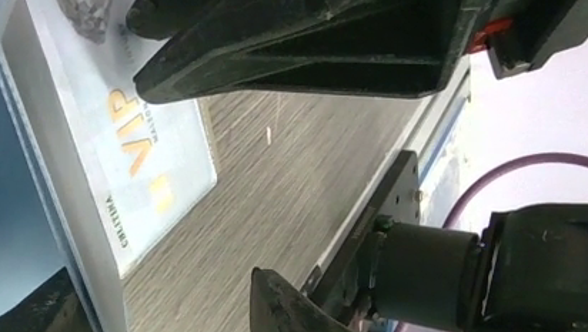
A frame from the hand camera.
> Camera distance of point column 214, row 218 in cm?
25.1 centimetres
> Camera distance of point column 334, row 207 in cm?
36.9 centimetres
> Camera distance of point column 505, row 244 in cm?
35.8 centimetres
